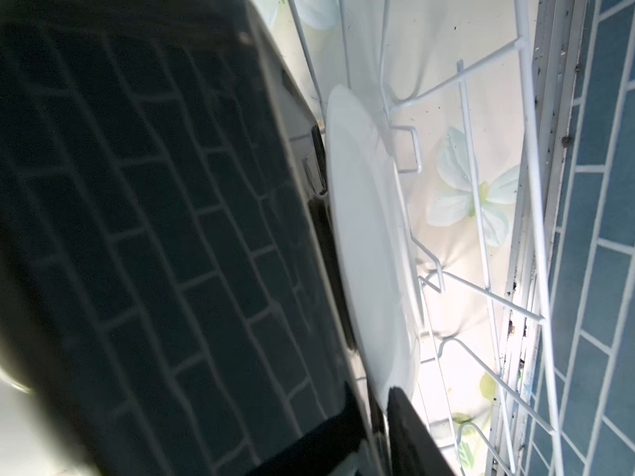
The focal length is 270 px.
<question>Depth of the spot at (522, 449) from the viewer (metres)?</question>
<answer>It's 0.328 metres away.</answer>
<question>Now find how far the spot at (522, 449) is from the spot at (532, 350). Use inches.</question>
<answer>That's roughly 5.6 inches.</answer>
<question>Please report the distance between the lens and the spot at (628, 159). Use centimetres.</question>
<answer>I'd say 20.8 centimetres.</answer>
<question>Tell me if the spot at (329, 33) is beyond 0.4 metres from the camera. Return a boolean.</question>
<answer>False</answer>
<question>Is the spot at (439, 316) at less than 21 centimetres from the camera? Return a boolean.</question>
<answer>False</answer>
